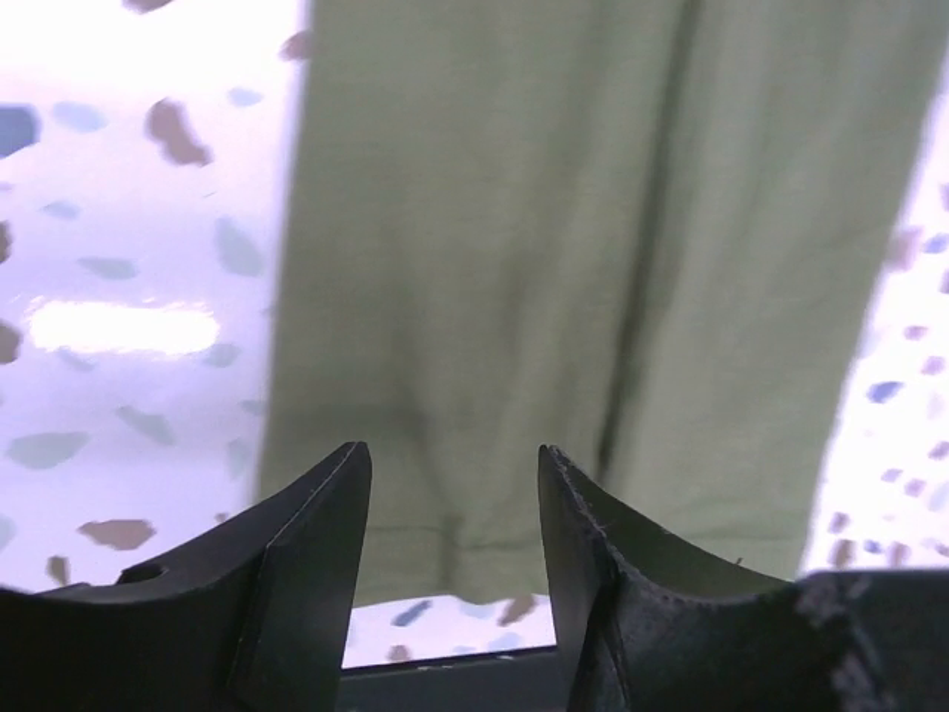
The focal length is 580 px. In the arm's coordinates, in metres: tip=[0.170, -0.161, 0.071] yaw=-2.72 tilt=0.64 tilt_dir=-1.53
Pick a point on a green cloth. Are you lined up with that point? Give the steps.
Green cloth: at (587, 229)
Where the gripper would land, going straight down: (412, 387)
Error right in the image ≈ 0.063 m
Error up in the image ≈ 0.055 m
Image right, in the arm's axes = (cos(yaw), sin(yaw)) = (cos(-2.72), sin(-2.72)) = (-0.912, -0.409)
Image up, in the arm's axes = (-sin(yaw), cos(yaw)) = (0.409, -0.912)
Move = error right · image right + error up · image up = 0.063 · (-0.912, -0.409) + 0.055 · (0.409, -0.912) = (-0.035, -0.076) m
Goal = tip + move = (0.170, -0.161) + (-0.035, -0.076) = (0.135, -0.237) m
Distance to move = √((-0.035)² + (-0.076)²) = 0.084 m
Lined up (within 0.02 m)? 0.084 ≥ 0.02, so no
